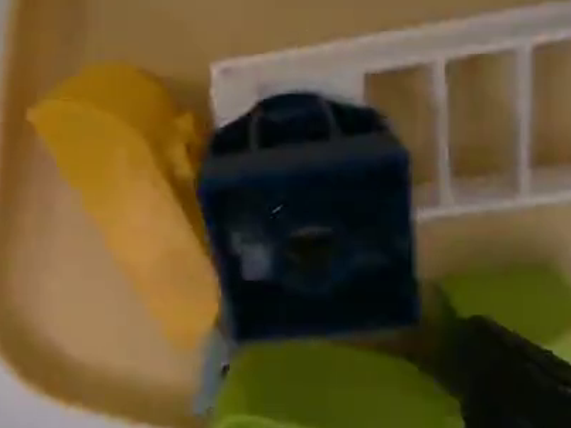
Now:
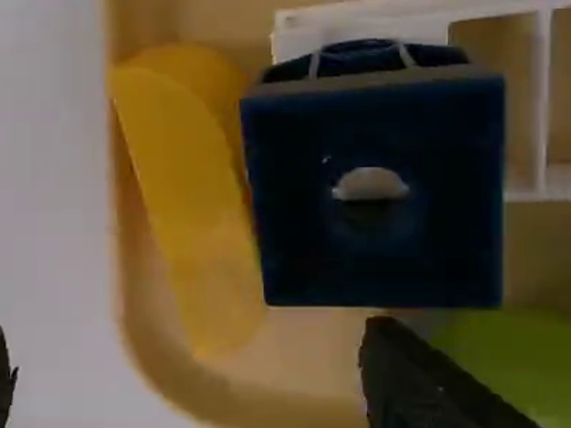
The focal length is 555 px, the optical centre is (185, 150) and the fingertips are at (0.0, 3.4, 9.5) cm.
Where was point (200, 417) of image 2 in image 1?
[48, 393]
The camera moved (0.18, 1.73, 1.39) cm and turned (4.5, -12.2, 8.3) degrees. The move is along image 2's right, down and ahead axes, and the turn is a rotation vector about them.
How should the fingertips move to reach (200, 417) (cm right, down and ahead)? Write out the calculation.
In image 1: (48, 393)
Lens distortion: small
With the camera's turn undone = (48, 393) rotated by (-4.5, 12.2, -8.3) degrees = (205, 450)
Disparity in y = 450 - 417 = 33 px
Pixels from centre = 450 - 150 = 300 px
Depth = (focal length * move down - pixels from centre * move ahead) / disparity = (555 * 1.73 - 300 * 1.39) / 33 = (960.15 - 417) / 33 = 543.15 / 33 = 16.5 cm
Right of the camera = (x - centre x) * depth / focal length = (200 - 185) * 16.5 / 555 = 0.4 cm
Down from the camera = (y - centre y) * depth / focal length = (417 - 150) * 16.5 / 555 = 7.9 cm
Offset = (right, down, depth) - fingertips = (0.4, 7.9, 16.5) - (0.0, 3.4, 9.5) = (0.4, 4.5, 7.0) cm
Is that point where the fingertips would close? no
